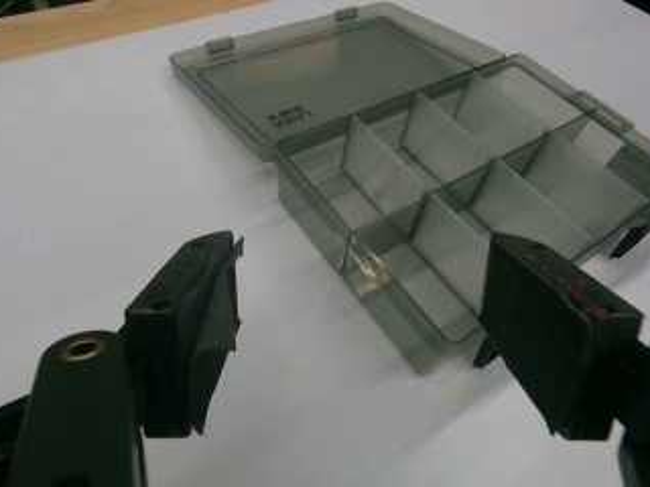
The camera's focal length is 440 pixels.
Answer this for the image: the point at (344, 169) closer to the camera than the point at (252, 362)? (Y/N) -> N
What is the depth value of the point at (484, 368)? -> 208 mm
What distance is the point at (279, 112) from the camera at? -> 273 mm
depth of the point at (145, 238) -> 227 mm
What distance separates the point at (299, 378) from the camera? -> 194 mm
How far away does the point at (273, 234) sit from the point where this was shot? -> 239 mm
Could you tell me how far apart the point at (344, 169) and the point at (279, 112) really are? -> 54 mm
